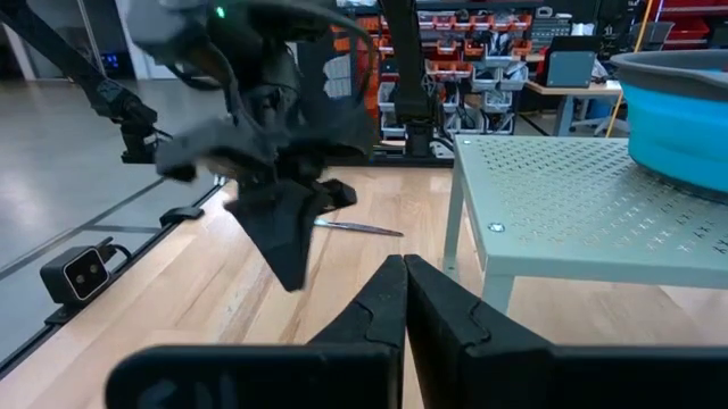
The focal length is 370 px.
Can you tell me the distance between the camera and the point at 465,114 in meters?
2.319

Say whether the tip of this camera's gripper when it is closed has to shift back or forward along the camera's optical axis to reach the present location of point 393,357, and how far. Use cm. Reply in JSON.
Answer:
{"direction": "back", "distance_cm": 7.4}

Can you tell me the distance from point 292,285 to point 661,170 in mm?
270

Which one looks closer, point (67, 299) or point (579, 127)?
point (67, 299)

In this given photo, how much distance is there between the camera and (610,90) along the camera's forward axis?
200.5cm

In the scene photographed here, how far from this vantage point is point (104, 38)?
4518 millimetres

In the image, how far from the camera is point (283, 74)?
0.290 meters

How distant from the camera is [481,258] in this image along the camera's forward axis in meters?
0.201

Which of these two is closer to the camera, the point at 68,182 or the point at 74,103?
the point at 68,182

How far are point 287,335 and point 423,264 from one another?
0.283 meters

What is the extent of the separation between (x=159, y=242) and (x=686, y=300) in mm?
623

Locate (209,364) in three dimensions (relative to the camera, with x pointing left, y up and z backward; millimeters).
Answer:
(15, -15, -35)

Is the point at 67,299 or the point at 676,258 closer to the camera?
the point at 676,258

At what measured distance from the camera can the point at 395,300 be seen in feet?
0.245

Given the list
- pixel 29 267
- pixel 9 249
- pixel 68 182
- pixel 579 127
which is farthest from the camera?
pixel 579 127

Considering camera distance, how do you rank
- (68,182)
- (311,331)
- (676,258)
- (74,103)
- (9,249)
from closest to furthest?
1. (676,258)
2. (311,331)
3. (9,249)
4. (68,182)
5. (74,103)

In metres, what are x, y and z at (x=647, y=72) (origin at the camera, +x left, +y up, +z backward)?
(-0.176, 0.085, -0.228)

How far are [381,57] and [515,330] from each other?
7.872 ft

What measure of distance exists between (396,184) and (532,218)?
0.449 m

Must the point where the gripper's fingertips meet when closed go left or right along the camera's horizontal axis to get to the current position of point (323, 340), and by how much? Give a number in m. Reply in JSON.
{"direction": "left", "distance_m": 0.017}

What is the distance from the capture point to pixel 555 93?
6.739 feet

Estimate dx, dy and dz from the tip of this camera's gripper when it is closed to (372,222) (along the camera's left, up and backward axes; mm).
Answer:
(1, -3, -429)

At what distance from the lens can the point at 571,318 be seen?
14.00 inches

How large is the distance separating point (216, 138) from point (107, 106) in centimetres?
70.3

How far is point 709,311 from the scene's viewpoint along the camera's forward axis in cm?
36.1

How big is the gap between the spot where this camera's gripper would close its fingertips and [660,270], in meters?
0.150

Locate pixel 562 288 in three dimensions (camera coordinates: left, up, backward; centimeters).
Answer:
(-21.3, -8.7, -39.8)
